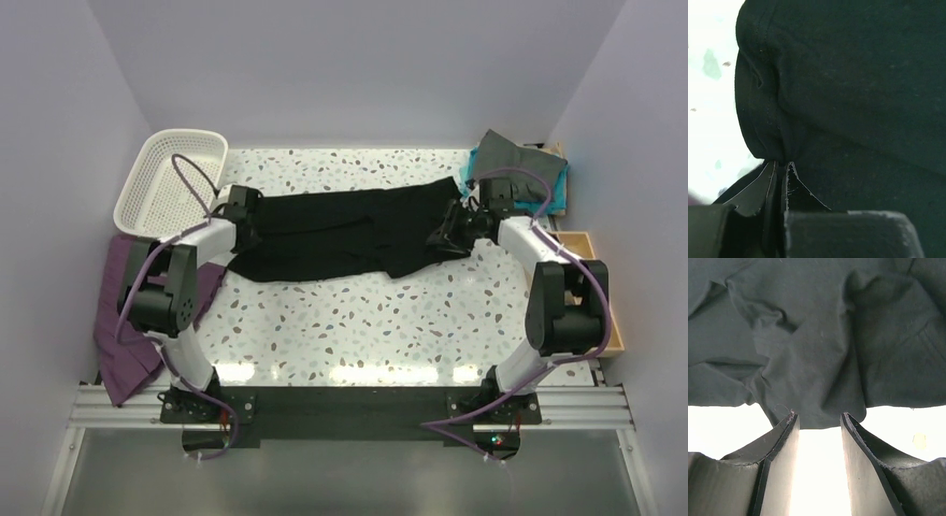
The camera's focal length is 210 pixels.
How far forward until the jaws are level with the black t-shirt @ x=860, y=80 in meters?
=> 0.041 m
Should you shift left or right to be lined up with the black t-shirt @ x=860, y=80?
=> Right
